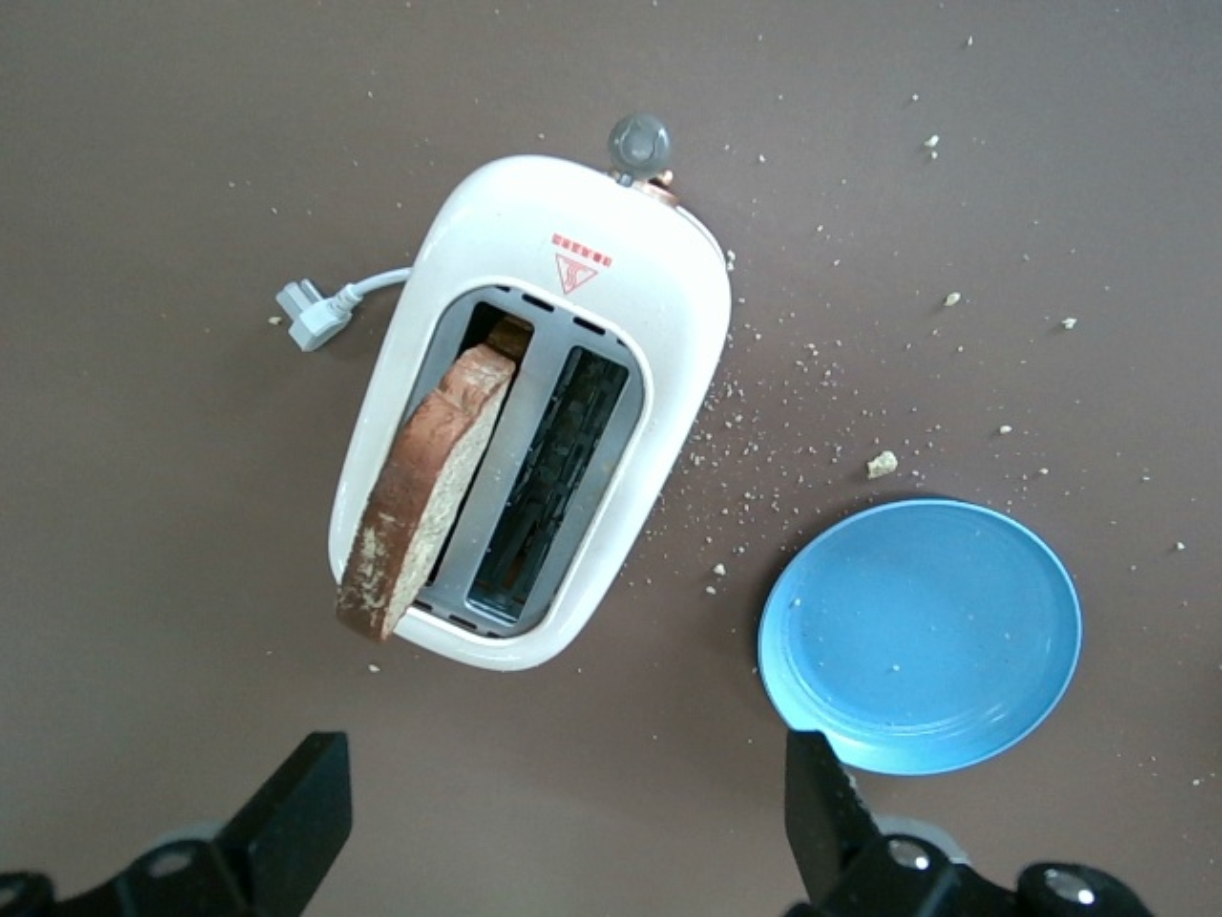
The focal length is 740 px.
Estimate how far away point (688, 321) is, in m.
0.283
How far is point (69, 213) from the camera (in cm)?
45.3
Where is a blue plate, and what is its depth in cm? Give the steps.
Location: (923, 625)
Endpoints: (760, 637), (1079, 637)
Apparent size = 1079 − 760 = 319 px
True size ≈ 19.6 cm
Depth = focal length × true size ÷ apparent size = 740 × 19.6 ÷ 319 = 45.5 cm
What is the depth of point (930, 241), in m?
0.414
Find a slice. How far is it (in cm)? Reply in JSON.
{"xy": [434, 457], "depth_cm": 24.0}
